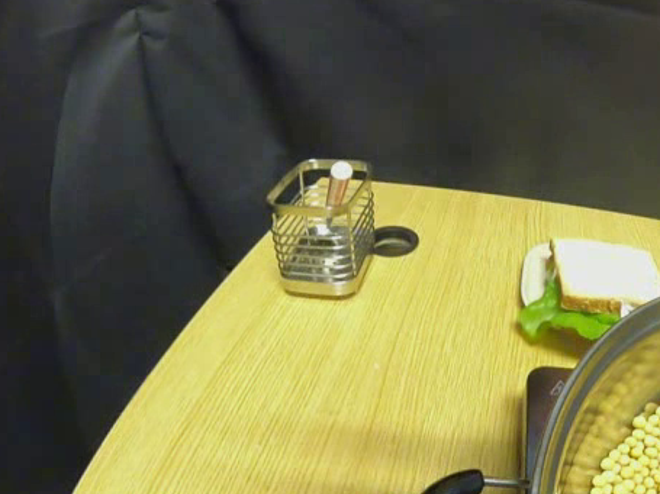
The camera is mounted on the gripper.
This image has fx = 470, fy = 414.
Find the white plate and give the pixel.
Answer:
535,275
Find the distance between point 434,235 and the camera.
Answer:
19.7 inches
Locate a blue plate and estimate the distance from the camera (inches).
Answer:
no blue plate in view
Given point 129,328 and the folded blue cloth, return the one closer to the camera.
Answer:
not in this picture
